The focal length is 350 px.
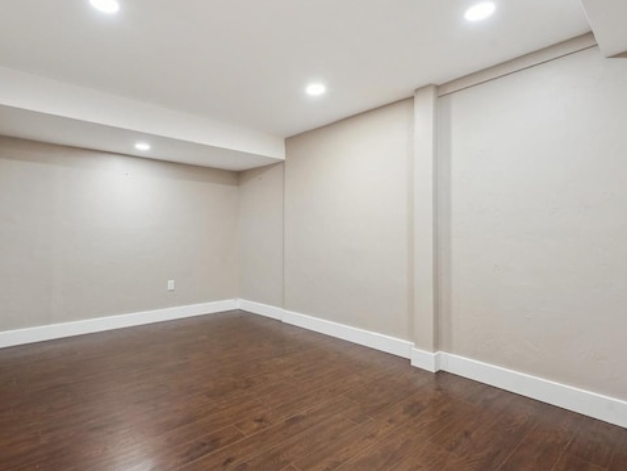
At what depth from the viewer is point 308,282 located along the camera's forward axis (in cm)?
459

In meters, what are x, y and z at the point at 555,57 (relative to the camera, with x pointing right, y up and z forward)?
(1.71, 1.29, 2.72)

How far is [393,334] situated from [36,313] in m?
3.83

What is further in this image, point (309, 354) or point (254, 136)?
point (254, 136)

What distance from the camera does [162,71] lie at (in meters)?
2.73

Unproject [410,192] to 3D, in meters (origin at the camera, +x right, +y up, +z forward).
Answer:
(0.92, 0.42, 3.56)

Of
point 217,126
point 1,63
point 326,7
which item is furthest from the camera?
point 217,126

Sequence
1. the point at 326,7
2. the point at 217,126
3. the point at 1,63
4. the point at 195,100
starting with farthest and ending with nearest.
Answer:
1. the point at 217,126
2. the point at 195,100
3. the point at 1,63
4. the point at 326,7

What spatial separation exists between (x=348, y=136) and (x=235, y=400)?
2932 millimetres

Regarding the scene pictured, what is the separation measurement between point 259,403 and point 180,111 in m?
2.94

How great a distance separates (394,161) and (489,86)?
100 cm

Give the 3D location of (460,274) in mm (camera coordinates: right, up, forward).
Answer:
(1238, -324, 3246)

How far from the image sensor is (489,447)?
86.8 inches

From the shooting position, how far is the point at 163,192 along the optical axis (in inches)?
185

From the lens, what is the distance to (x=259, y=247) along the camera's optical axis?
17.4ft

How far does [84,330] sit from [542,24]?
200 inches

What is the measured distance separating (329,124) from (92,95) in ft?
8.38

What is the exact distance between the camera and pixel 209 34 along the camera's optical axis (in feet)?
7.43

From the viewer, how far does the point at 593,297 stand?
2634mm

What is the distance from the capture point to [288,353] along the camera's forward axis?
3.61 m

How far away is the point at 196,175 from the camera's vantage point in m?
5.07

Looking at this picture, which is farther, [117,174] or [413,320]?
[117,174]

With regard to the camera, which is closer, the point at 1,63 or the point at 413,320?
the point at 1,63
